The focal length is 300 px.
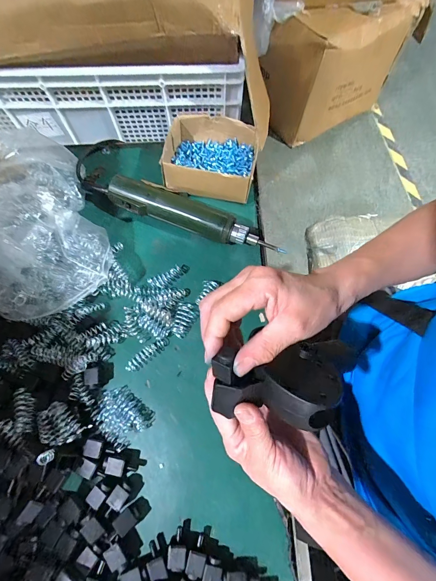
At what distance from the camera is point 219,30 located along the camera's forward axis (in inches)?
24.20

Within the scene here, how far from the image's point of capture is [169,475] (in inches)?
13.35

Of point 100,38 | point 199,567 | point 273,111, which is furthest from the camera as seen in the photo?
point 273,111

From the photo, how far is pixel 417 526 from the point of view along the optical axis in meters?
0.310

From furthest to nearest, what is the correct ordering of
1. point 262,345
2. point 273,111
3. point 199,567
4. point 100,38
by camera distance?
1. point 273,111
2. point 100,38
3. point 199,567
4. point 262,345

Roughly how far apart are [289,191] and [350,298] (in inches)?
43.29

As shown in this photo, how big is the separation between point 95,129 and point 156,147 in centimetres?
51.6

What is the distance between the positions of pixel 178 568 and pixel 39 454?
0.183 m

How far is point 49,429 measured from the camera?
0.332 m

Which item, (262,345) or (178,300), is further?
(178,300)

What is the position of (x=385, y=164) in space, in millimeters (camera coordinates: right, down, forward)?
(739, -554, 1325)

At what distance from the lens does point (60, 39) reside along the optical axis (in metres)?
0.650

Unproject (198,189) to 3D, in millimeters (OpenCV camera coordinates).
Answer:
(-28, -145, 429)

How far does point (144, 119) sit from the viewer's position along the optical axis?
0.848m

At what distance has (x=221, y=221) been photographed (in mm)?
401

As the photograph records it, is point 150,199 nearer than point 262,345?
No

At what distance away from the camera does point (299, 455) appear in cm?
25.9

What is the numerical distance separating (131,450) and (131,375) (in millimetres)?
83

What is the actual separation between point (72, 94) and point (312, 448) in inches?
36.67

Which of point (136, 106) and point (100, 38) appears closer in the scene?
point (100, 38)

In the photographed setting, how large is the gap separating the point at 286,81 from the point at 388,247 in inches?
44.23

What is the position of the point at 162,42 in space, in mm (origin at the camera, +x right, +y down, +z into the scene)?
(-121, -542, 658)

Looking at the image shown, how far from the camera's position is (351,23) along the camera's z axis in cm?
96.3
